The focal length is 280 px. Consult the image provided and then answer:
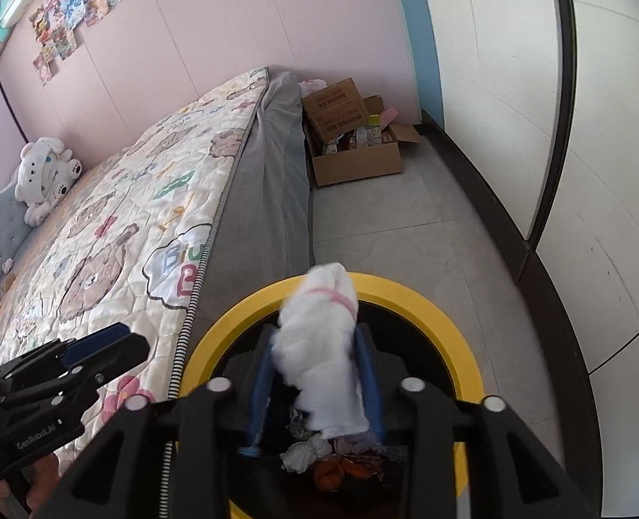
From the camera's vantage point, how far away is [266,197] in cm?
54.9

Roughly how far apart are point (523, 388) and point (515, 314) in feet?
0.777

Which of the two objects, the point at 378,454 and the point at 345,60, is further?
the point at 345,60

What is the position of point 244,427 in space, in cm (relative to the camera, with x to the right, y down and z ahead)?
(-2.0, 4.5, 6.3)

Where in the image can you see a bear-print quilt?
[132, 220]

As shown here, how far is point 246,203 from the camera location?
1.547ft

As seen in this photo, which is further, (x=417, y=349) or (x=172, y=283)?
(x=172, y=283)

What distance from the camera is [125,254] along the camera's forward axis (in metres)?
0.388

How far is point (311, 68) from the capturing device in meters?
1.258

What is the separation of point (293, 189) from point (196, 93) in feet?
3.865

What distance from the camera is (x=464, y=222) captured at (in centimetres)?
100.0

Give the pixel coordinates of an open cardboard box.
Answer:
[356,147]

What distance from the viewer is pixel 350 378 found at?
0.087 m

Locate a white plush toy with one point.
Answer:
[46,174]

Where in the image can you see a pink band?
(338,296)

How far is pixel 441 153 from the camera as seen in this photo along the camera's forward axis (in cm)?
124.9

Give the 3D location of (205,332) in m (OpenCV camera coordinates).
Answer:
(-0.127, 0.081, 0.288)

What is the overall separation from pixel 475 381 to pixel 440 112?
126.9 cm

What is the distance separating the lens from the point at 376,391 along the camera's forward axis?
0.251ft

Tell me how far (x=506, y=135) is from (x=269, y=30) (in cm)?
124.4

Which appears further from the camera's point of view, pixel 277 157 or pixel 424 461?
pixel 277 157
